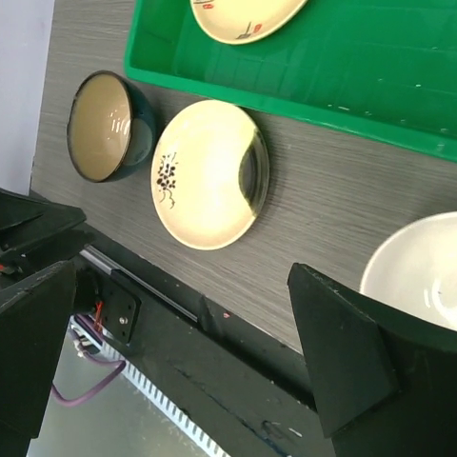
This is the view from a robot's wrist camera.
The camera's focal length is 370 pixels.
Please report the left/right offset of the cream plate @ (209, 166) from the gripper.
A. right: 2.6 centimetres
B. left: 2.6 centimetres
A
What forward advance puts the fingertips level with the green plastic bin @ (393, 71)?
A. 18.5 centimetres
B. 49.4 centimetres
C. 30.2 centimetres
A
How far are the gripper fingertips from the bowl @ (112, 137)?
A. 30.0 centimetres
B. 63.0 centimetres
A
Determine the left-right offset of the green plastic bin from the fingertips.
A. left: 15.6 centimetres
B. right: 15.6 centimetres
B
